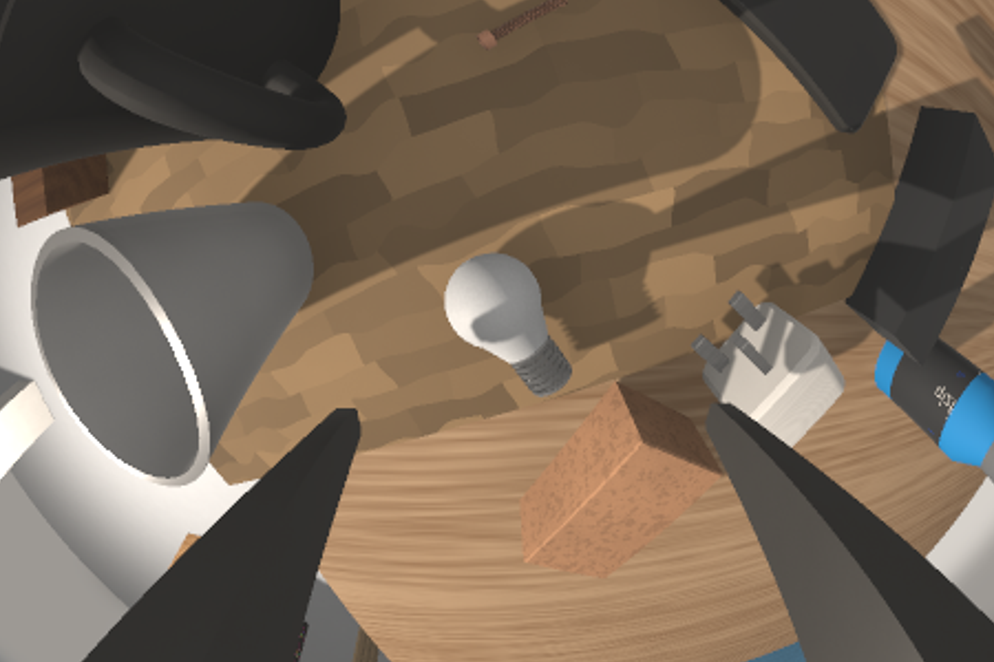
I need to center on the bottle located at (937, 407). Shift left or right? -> right
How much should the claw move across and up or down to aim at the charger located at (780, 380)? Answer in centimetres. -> right 8cm, up 0cm
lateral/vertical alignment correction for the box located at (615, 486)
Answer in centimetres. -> right 3cm, down 4cm
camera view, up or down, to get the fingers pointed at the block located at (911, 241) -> up
